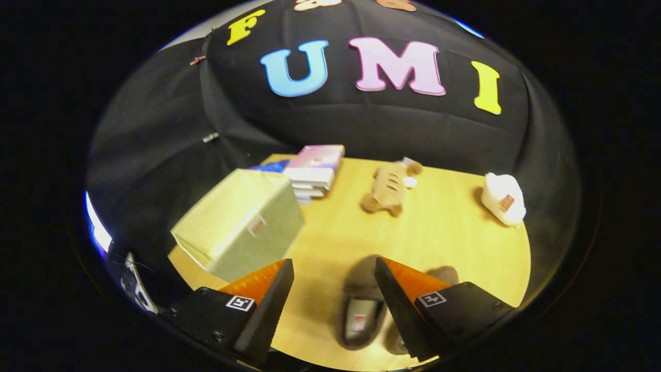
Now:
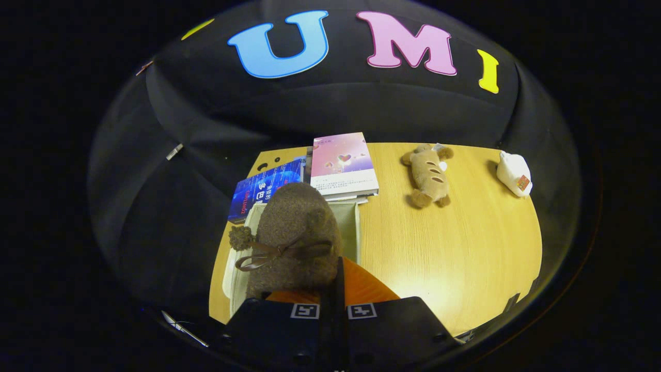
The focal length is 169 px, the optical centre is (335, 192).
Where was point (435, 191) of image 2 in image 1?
[384, 197]
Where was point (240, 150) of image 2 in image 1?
[260, 151]
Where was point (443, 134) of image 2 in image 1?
[434, 158]
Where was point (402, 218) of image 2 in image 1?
[348, 217]
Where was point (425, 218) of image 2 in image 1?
[372, 222]
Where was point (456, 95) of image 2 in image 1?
[446, 116]
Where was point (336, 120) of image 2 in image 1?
[333, 136]
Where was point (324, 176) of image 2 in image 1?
[293, 169]
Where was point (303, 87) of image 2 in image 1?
[309, 106]
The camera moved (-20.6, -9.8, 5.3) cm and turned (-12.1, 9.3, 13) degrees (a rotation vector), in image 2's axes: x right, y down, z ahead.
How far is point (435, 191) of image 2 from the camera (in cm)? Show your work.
Match in image 1: (384, 197)
Lens distortion: too large to triangulate
Depth ≈ 37.6 cm
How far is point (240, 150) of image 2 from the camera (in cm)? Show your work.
Match in image 1: (260, 151)
Lens distortion: too large to triangulate
Depth ≈ 69.8 cm
